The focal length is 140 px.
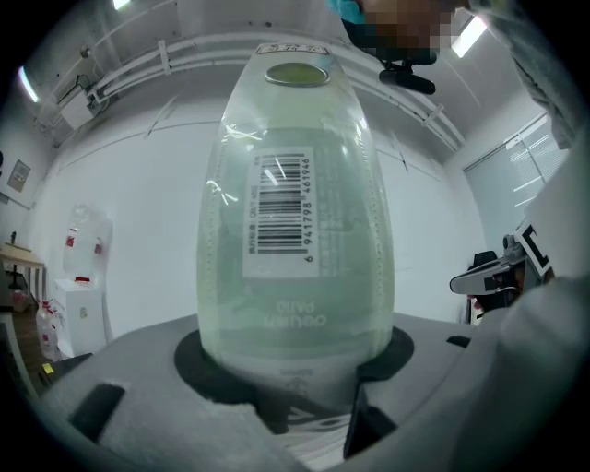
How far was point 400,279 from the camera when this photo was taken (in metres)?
0.80

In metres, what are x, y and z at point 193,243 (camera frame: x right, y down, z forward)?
(-0.515, 0.038, 0.606)

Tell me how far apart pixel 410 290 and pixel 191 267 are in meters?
1.38

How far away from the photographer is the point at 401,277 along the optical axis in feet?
2.65

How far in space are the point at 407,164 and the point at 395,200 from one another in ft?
2.28

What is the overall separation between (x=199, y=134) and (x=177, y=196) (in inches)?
21.47

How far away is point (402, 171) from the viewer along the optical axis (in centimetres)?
111.2

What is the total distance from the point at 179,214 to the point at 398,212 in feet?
4.84

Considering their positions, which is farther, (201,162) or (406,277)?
(406,277)

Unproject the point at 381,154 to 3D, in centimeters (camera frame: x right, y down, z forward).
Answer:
(81.8, -78.8, 110.1)

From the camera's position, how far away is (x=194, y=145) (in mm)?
736

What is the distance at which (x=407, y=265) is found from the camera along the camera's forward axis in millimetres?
844

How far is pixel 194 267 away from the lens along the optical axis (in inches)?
22.88

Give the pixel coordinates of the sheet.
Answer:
[323, 446]

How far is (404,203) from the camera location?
3.242 feet

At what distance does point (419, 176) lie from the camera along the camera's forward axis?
1.20 meters

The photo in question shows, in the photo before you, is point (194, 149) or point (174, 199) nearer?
point (174, 199)

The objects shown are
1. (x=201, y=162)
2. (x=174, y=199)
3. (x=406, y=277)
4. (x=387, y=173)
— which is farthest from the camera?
(x=387, y=173)
